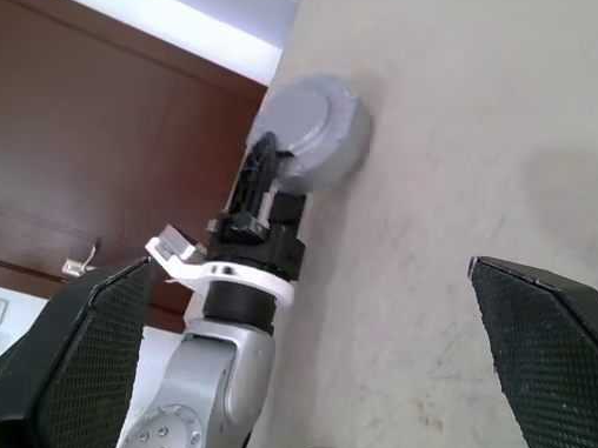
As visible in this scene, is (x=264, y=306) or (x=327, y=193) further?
(x=327, y=193)

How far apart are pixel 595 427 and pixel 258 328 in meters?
0.215

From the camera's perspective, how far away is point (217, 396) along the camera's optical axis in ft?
0.768

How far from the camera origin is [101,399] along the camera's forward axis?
0.232 feet

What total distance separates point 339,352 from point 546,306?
0.203 m

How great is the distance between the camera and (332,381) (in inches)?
10.53

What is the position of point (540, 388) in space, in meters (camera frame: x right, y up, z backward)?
(0.040, -0.027, -0.079)

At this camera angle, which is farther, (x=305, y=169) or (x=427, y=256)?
(x=305, y=169)

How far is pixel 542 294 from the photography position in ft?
0.263

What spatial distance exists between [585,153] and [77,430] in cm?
17.2

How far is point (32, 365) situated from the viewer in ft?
0.197

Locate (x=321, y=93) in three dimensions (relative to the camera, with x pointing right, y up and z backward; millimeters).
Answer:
(15, 86, -309)

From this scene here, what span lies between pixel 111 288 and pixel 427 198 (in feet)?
0.633

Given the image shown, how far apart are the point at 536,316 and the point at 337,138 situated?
0.220 m

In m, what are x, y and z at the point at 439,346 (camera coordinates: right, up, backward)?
(0.059, -0.052, -0.199)

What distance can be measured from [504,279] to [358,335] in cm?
17.4

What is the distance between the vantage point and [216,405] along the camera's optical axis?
0.232m

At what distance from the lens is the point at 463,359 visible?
0.609 ft

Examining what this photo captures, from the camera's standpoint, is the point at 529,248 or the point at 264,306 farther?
the point at 264,306

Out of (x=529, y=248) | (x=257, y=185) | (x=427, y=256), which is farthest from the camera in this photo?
(x=257, y=185)

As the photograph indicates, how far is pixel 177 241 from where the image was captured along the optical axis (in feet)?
0.960

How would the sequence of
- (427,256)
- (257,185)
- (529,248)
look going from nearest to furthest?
(529,248) → (427,256) → (257,185)

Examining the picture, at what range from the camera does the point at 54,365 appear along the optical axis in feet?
0.197
